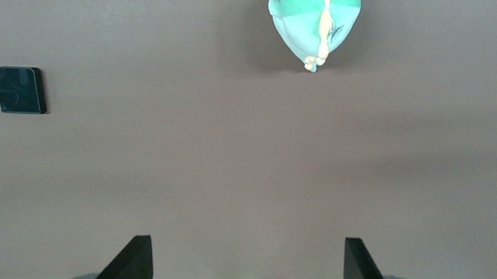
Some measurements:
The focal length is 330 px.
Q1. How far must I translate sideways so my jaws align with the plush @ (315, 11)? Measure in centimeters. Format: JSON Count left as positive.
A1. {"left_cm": -6.4}

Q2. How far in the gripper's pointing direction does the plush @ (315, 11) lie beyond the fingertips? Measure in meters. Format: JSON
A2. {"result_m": 0.247}

